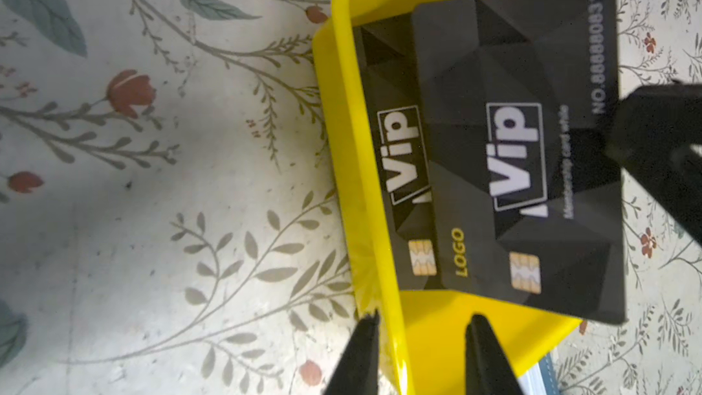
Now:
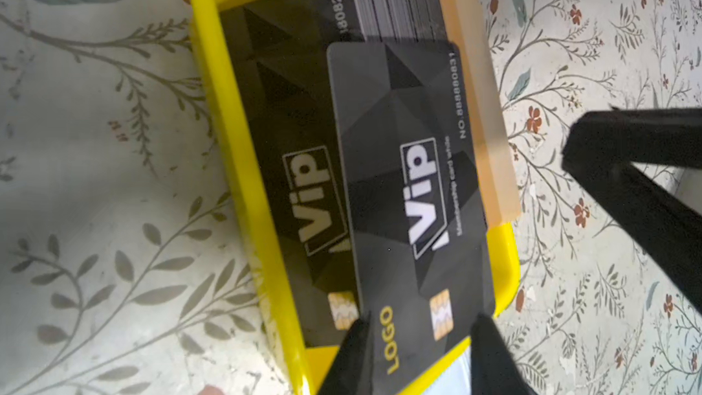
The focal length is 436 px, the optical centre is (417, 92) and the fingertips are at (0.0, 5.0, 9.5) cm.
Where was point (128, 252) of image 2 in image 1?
[254, 234]
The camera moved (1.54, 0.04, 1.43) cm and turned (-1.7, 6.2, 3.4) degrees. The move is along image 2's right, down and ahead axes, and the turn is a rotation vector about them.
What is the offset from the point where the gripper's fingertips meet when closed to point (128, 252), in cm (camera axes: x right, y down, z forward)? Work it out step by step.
In image 1: (254, 234)
Lens distortion: small
Corrected for the turn = (254, 234) rotated by (1.7, -6.2, -3.4) degrees = (209, 237)
Shift in x = 209 − 128 = 81 px
Pixels from centre = 209 − 417 = -208 px
Depth = (focal length × move right − pixels from centre × move ahead) / shift = (436 × 1.54 − (-208) × 1.43) / 81 = (671.44 − (-297.44)) / 81 = 968.88 / 81 = 12.0 cm
Right of the camera ≈ -8.0 cm
Down from the camera ≈ 4.1 cm
Offset = (right, down, depth) − fingertips = (-8.0, 4.1, 12.0) − (0.0, 5.0, 9.5) = (-8.0, -0.9, 2.5) cm
Would closing now pinch that exact spot? no
